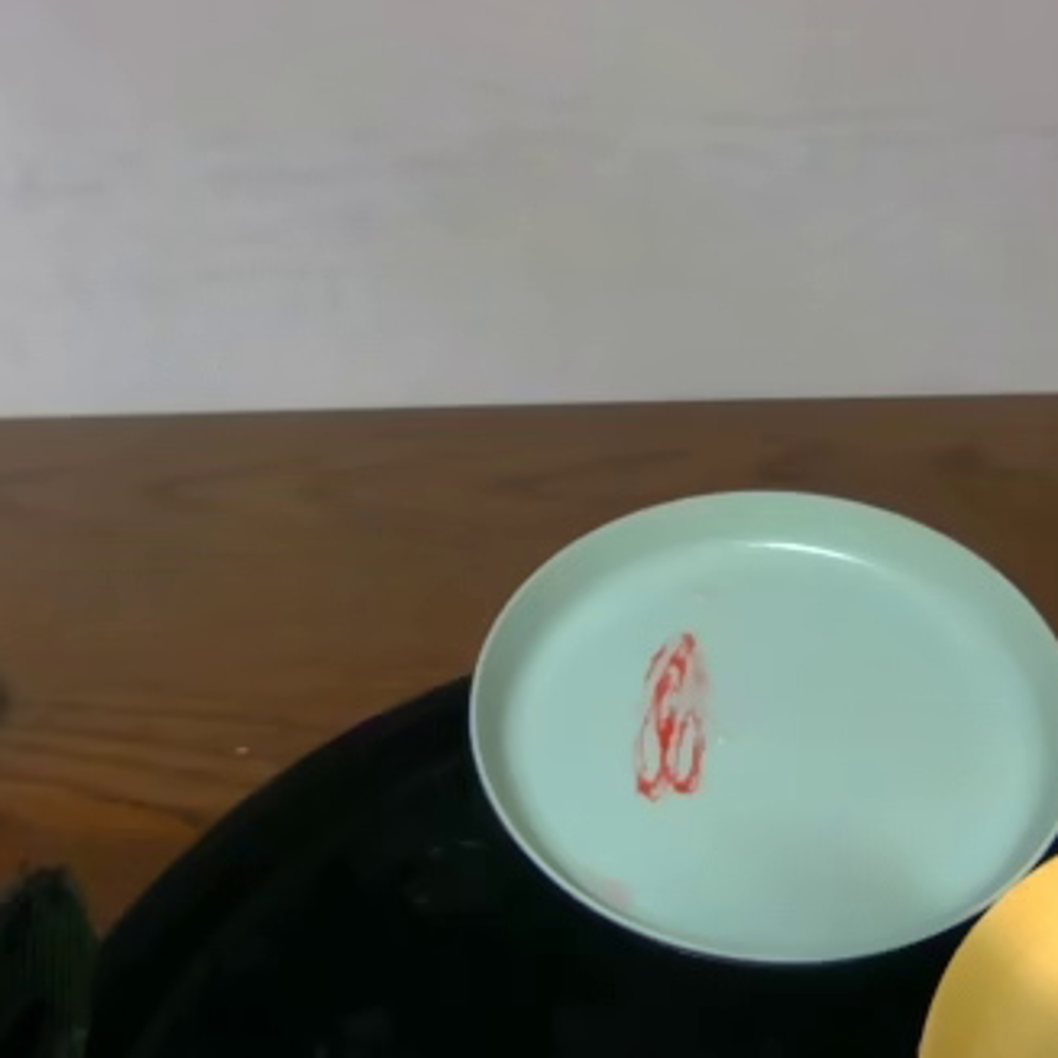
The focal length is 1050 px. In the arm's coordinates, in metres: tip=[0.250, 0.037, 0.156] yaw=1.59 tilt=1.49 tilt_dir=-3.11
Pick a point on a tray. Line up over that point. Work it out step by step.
Tray: pixel (331, 910)
Going straight down, the gripper lands: below the picture
Offset right in the picture ≈ -0.087 m
Offset up in the picture ≈ 0.151 m
Picture right, in the arm's axes = (cos(yaw), sin(yaw)) = (cos(1.59), sin(1.59)) = (-0.019, 1.000)
Picture up, in the arm's axes = (-sin(yaw), cos(yaw)) = (-1.000, -0.019)
Move = offset right · picture right + offset up · picture up = -0.087 · (-0.019, 1.000) + 0.151 · (-1.000, -0.019) = (-0.149, -0.090) m
Goal = tip + move = (0.250, 0.037) + (-0.149, -0.090) = (0.101, -0.053) m
Distance to move = √((-0.149)² + (-0.090)²) = 0.174 m
Lined up before the move (within 0.02 m)? 0.174 ≥ 0.02, so no
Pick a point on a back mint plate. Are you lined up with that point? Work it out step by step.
Back mint plate: pixel (778, 723)
Going straight down, the gripper lands: below the picture
Offset right in the picture ≈ 0.052 m
Offset up in the picture ≈ 0.205 m
Picture right, in the arm's axes = (cos(yaw), sin(yaw)) = (cos(1.59), sin(1.59)) = (-0.019, 1.000)
Picture up, in the arm's axes = (-sin(yaw), cos(yaw)) = (-1.000, -0.019)
Move = offset right · picture right + offset up · picture up = 0.052 · (-0.019, 1.000) + 0.205 · (-1.000, -0.019) = (-0.206, 0.048) m
Goal = tip + move = (0.250, 0.037) + (-0.206, 0.048) = (0.044, 0.085) m
Distance to move = √((-0.206)² + 0.048²) = 0.212 m
Lined up (within 0.02 m)? 0.212 ≥ 0.02, so no
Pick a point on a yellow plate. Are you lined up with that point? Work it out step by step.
Yellow plate: pixel (1043, 1007)
Going straight down, the gripper lands: below the picture
Offset right in the picture ≈ 0.100 m
Offset up in the picture ≈ 0.100 m
Picture right, in the arm's axes = (cos(yaw), sin(yaw)) = (cos(1.59), sin(1.59)) = (-0.019, 1.000)
Picture up, in the arm's axes = (-sin(yaw), cos(yaw)) = (-1.000, -0.019)
Move = offset right · picture right + offset up · picture up = 0.100 · (-0.019, 1.000) + 0.100 · (-1.000, -0.019) = (-0.102, 0.098) m
Goal = tip + move = (0.250, 0.037) + (-0.102, 0.098) = (0.148, 0.135) m
Distance to move = √((-0.102)² + 0.098²) = 0.141 m
Lined up (within 0.02 m)? 0.141 ≥ 0.02, so no
